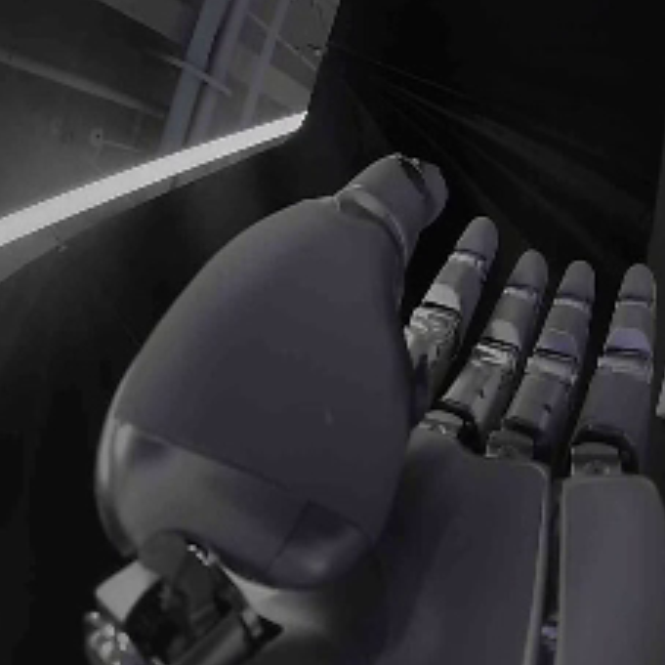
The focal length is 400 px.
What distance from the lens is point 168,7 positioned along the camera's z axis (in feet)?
5.900

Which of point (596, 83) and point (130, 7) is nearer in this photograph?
point (596, 83)

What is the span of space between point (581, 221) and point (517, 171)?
236 millimetres

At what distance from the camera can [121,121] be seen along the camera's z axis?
1935 mm

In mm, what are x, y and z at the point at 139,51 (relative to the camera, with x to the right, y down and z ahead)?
(-1092, -1169, 1813)

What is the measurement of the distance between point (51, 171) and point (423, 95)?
190.1 cm

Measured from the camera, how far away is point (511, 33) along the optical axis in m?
1.104

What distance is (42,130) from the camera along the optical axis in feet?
5.358

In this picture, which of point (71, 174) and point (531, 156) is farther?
point (71, 174)

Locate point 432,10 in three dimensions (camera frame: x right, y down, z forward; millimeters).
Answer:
(366, -908, 1207)

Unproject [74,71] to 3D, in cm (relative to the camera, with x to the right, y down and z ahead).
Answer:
(-134.8, -97.3, 161.1)

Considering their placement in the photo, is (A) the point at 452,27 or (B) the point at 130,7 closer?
(A) the point at 452,27

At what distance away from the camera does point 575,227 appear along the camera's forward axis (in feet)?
3.426

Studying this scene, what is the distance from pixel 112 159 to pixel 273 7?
1.348m

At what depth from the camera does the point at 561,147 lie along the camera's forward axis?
1.069 metres

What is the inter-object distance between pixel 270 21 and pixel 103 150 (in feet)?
4.289

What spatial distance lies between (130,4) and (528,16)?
6.338 feet

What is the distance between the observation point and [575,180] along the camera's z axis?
1.050 m

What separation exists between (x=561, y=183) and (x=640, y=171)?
0.852 feet

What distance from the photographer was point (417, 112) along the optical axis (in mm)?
1245

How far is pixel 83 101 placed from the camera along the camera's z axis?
171.9 centimetres
